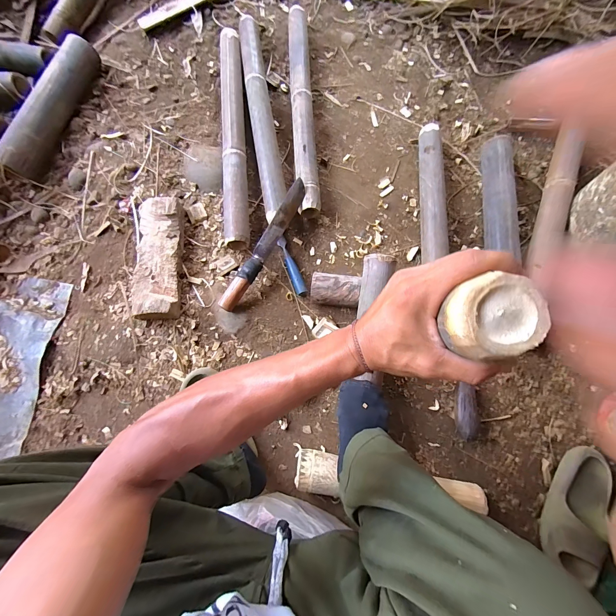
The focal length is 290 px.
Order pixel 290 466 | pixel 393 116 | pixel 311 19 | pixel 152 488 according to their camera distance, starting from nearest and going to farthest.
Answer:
pixel 152 488 → pixel 290 466 → pixel 393 116 → pixel 311 19

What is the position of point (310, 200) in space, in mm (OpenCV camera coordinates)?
(5, -252, 680)

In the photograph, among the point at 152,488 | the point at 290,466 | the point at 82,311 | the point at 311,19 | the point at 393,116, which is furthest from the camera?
the point at 311,19

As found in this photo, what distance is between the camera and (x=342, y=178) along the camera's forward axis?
29.68 inches

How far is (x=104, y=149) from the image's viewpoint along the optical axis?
773mm

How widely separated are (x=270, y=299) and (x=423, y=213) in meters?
0.421

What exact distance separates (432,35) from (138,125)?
0.846 metres

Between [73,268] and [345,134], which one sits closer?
[73,268]

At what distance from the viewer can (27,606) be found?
15.8 cm

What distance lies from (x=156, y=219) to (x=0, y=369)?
0.489 meters

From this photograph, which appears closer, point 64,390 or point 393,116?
point 64,390

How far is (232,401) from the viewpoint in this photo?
249mm

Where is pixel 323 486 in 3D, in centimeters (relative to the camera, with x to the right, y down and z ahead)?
(2.8, 33.7, 54.9)

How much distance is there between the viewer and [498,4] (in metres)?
0.757

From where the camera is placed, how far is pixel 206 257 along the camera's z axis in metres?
0.729

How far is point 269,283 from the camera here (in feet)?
2.338

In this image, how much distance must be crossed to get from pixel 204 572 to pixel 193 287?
1.765 feet

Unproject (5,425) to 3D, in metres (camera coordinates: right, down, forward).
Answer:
(-0.656, 0.256, 0.630)

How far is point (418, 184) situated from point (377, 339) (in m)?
0.646

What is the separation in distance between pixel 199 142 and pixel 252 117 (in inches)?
6.38

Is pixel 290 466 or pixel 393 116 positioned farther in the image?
pixel 393 116

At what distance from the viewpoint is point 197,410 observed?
0.246 metres

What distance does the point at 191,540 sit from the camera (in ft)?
1.141
